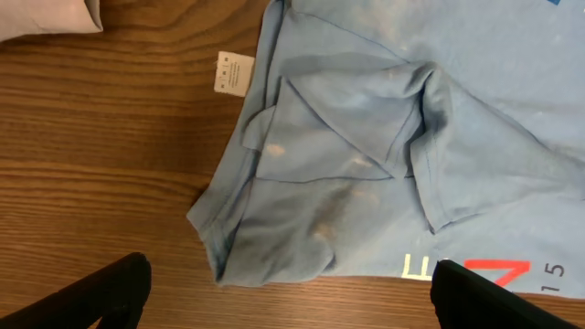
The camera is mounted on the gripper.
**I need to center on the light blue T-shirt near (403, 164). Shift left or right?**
Right.

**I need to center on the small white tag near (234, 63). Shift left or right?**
Left.

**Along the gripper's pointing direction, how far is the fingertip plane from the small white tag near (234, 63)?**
About 5.4 inches.

